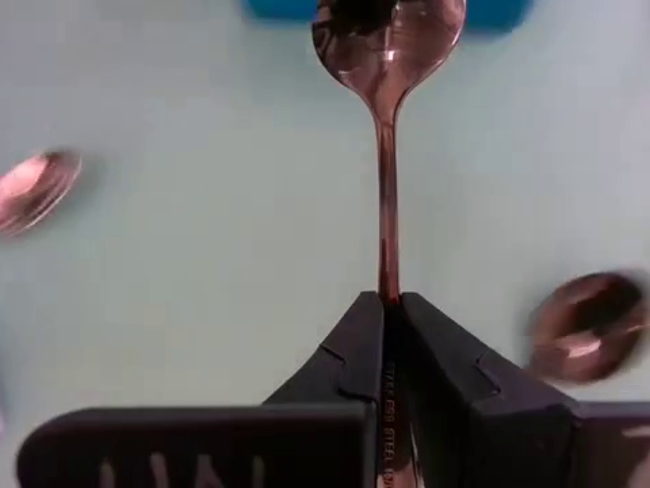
> Give the depth of point [64, 216] relative to the camera. Give it in centimetres. A rough figure will do.
Approximately 23 cm
> Can you tell how far the dark metal spoon at [385, 54] is from the camera in centimetres? A rough figure will do.
Approximately 10 cm
> So how far away from us is point [155, 52] in this picture in centimetres? A rough figure will do.
Approximately 26 cm
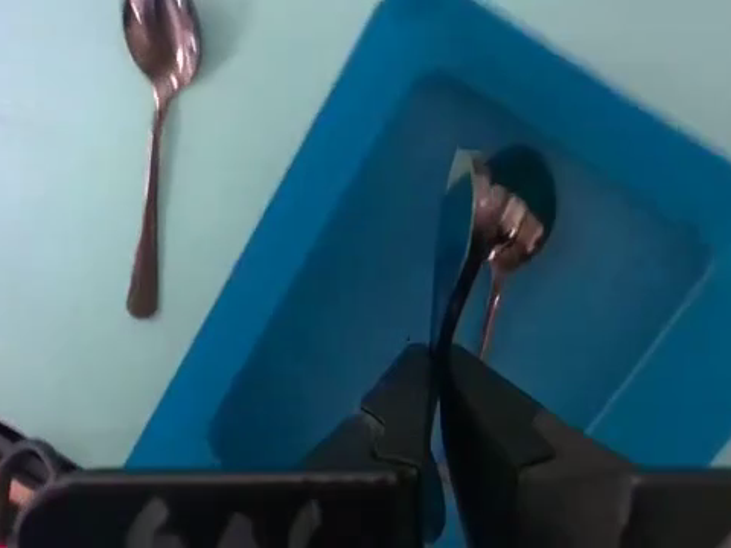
> Give the depth of the blue bin at [357, 289] relative to the camera. Give it in centimetres. A rough figure will do.
Approximately 25 cm
> Can you tell how far point [454, 477] is from the camera in centimetres? A rough figure will do.
Approximately 9 cm
> So how far away from us is point [555, 253] in this picture in centimetres? A rough figure will do.
Approximately 23 cm
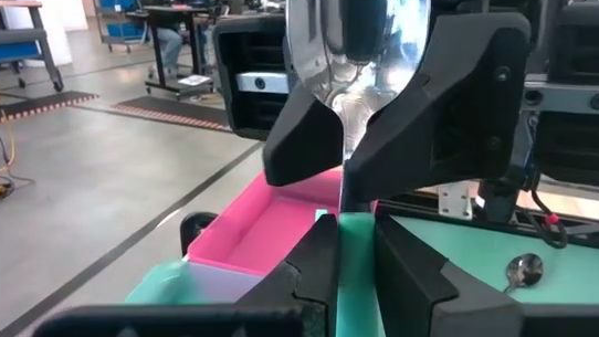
> Give the depth of the teal-handled spoon at [355, 32] relative to the camera. Give it in centimetres. A rough figure will do.
Approximately 10 cm
> Can you tell how far point [72, 67] is from the camera in centimetres? A rough figure will do.
Approximately 513 cm
> So how far away from us is point [251, 157] in this picture in centimetres? A rough figure will do.
Approximately 282 cm
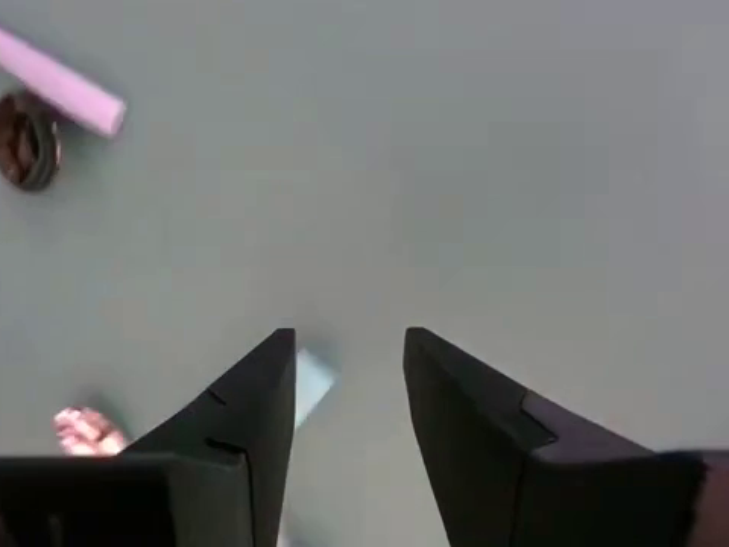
> Give the depth of the mint-handled spoon at [310, 385] relative to the camera. Give it in centimetres. A rough figure will do.
Approximately 19 cm
> Can you tell how far point [248, 34] is from the camera in centimetres? A rough figure will do.
Approximately 18 cm
> So how far away from us is point [523, 104] in this picture in centimetres? A rough figure will do.
Approximately 17 cm
